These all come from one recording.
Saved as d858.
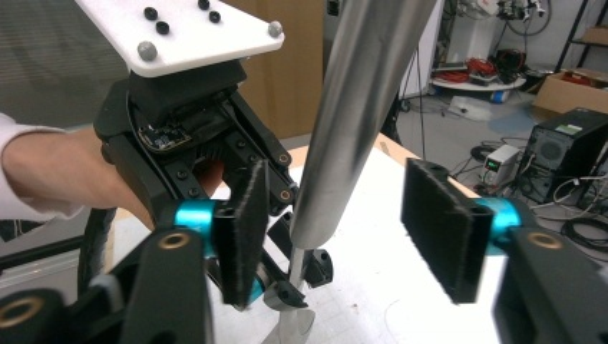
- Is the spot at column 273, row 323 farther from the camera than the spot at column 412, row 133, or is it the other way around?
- the spot at column 412, row 133
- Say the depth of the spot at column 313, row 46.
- 6.2 feet
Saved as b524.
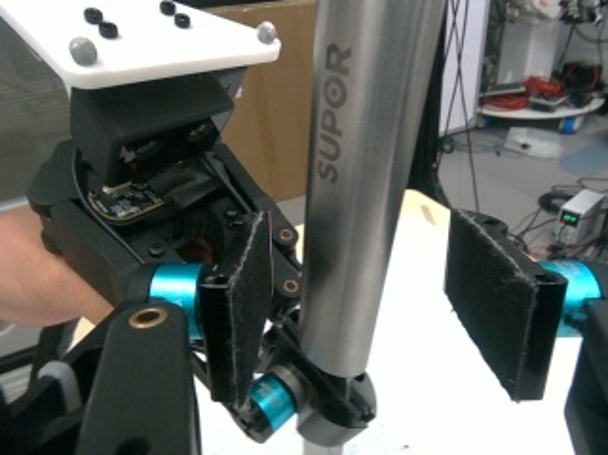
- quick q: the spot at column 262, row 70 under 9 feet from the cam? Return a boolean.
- true
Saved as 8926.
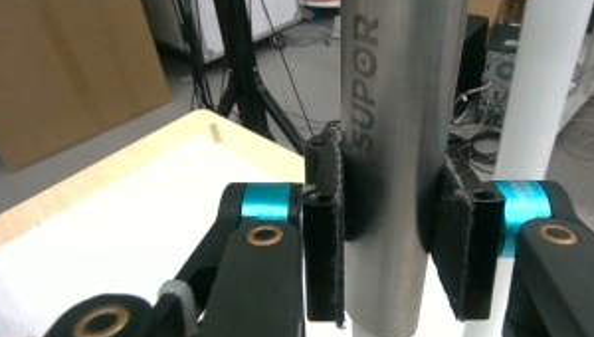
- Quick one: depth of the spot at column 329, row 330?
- 1.4 feet
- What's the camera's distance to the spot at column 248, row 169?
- 2.2 feet
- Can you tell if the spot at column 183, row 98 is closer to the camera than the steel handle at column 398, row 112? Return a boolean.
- false
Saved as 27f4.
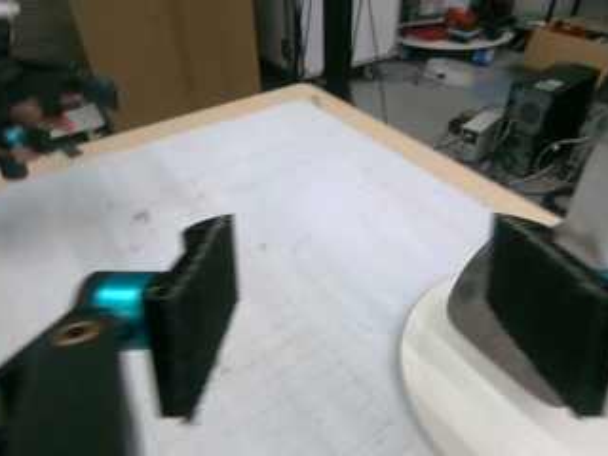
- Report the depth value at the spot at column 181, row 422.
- 1.0 feet
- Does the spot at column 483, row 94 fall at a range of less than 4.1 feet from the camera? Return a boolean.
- false
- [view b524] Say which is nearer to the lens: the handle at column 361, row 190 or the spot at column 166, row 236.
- the handle at column 361, row 190
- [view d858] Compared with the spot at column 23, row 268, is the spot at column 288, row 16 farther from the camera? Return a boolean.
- true
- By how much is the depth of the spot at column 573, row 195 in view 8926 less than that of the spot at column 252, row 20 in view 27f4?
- 1.8 feet
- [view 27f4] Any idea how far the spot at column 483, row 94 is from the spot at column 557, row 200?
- 3.4 feet
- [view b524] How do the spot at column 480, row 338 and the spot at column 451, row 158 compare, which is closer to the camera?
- the spot at column 480, row 338
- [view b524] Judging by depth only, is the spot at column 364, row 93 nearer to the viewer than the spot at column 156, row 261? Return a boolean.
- true
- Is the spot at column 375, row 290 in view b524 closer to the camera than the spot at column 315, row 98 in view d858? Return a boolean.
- true
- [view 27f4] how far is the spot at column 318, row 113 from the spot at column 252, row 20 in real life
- 4.9 feet
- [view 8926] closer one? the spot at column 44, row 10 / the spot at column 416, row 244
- the spot at column 416, row 244
